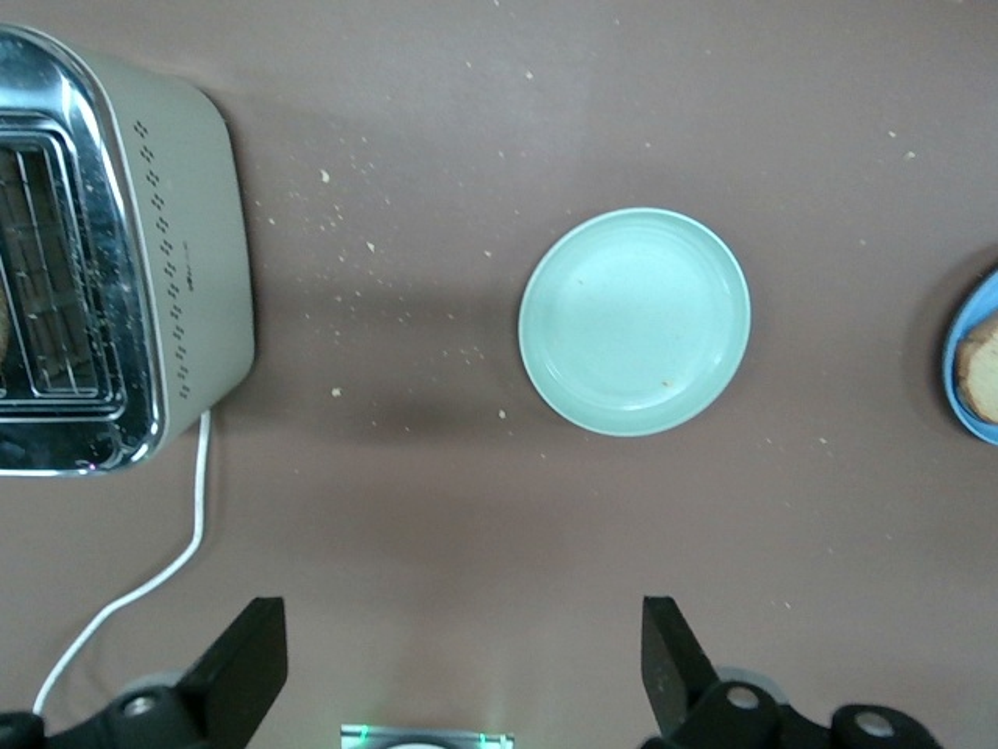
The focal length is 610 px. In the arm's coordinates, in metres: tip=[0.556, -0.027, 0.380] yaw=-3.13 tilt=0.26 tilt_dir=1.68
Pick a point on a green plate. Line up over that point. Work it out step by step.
Green plate: at (635, 311)
Going straight down, the gripper lands at: (479, 301)
Offset right in the image ≈ 0.137 m
Offset up in the image ≈ -0.012 m
Image right, in the arm's axes = (cos(yaw), sin(yaw)) = (cos(-3.13), sin(-3.13)) = (-1.000, -0.012)
Image up, in the arm's axes = (-sin(yaw), cos(yaw)) = (0.012, -1.000)
Move = offset right × image right + offset up × image up = 0.137 × (-1.000, -0.012) + (-0.012) × (0.012, -1.000) = (-0.137, 0.010) m
Goal = tip + move = (0.556, -0.027) + (-0.137, 0.010) = (0.419, -0.017) m
Length of the move = √((-0.137)² + 0.010²) = 0.137 m
Lined up before moving (within 0.02 m)? 0.137 ≥ 0.02, so no
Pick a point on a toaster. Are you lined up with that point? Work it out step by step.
Toaster: at (127, 300)
Going straight down, the gripper lands at: (479, 301)
Offset right in the image ≈ -0.193 m
Offset up in the image ≈ 0.046 m
Image right, in the arm's axes = (cos(yaw), sin(yaw)) = (cos(-3.13), sin(-3.13)) = (-1.000, -0.012)
Image up, in the arm's axes = (-sin(yaw), cos(yaw)) = (0.012, -1.000)
Move = offset right × image right + offset up × image up = -0.193 × (-1.000, -0.012) + 0.046 × (0.012, -1.000) = (0.194, -0.044) m
Goal = tip + move = (0.556, -0.027) + (0.194, -0.044) = (0.750, -0.071) m
Length of the move = √(0.194² + (-0.044)²) = 0.199 m
Lined up (within 0.02 m)? 0.199 ≥ 0.02, so no
